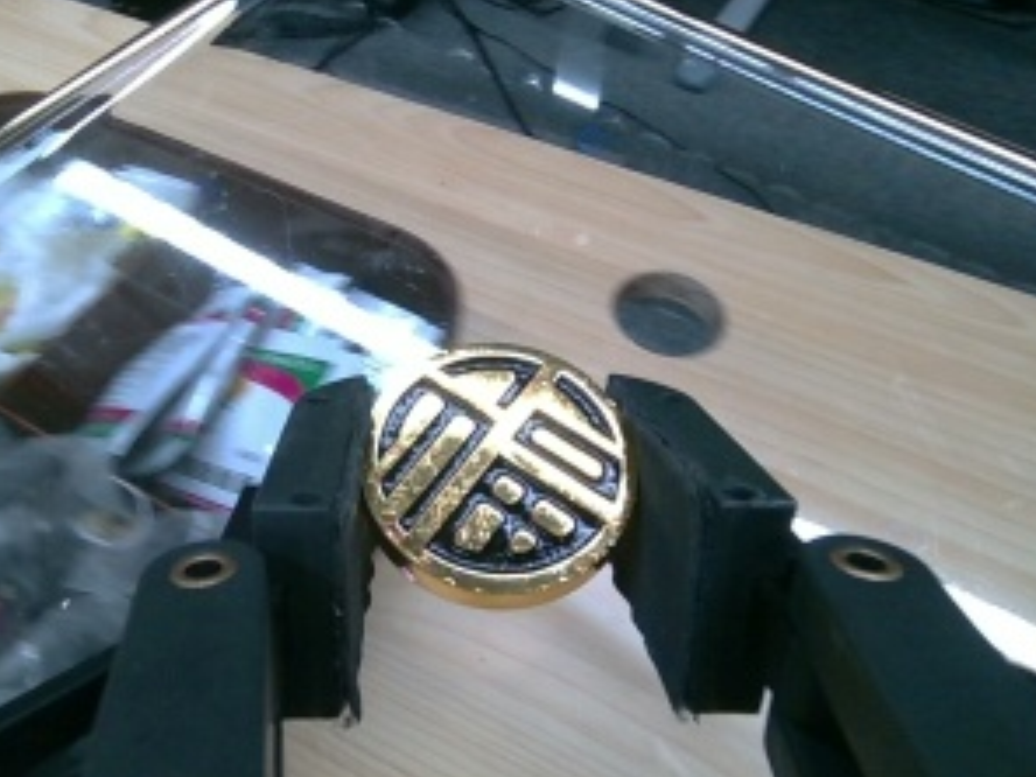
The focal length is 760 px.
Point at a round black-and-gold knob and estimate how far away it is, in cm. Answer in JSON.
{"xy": [498, 456], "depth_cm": 8.9}
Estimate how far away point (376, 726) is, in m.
0.241
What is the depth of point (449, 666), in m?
0.252
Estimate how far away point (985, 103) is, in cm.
149.6
